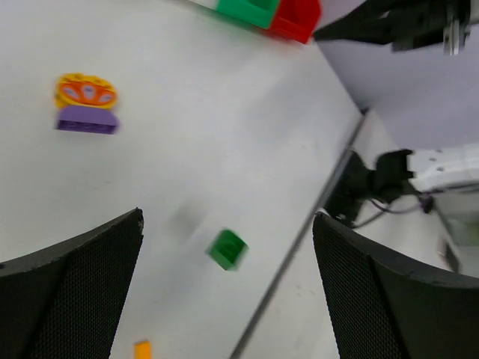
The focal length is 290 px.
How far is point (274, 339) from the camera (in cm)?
44.0
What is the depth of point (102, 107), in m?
0.339
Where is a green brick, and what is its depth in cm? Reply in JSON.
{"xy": [227, 250], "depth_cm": 31.1}
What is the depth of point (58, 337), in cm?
8.1
